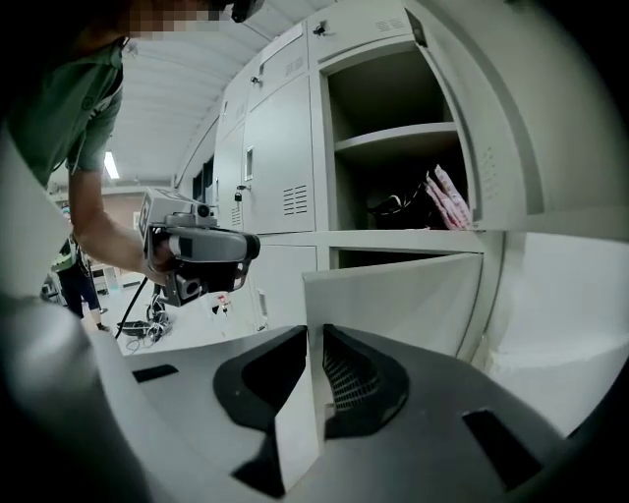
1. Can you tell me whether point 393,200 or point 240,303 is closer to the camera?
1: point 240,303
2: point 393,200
2
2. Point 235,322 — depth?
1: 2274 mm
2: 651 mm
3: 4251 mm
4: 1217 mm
2
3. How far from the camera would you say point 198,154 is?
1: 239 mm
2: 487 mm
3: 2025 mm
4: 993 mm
3
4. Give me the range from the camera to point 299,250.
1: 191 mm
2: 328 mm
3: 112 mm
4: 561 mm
2
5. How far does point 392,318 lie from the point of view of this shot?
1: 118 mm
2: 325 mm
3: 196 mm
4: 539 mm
1
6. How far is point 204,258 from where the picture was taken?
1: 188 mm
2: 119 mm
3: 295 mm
2
